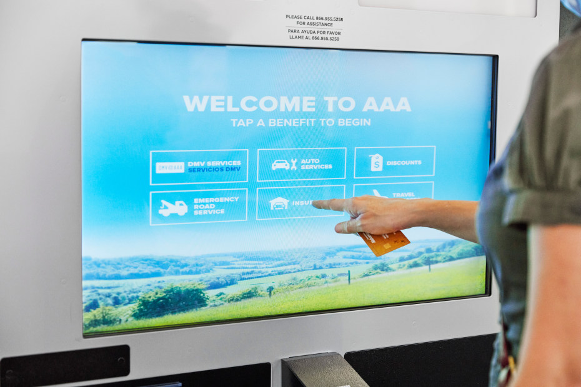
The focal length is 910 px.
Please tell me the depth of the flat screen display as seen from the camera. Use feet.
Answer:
4.6 feet
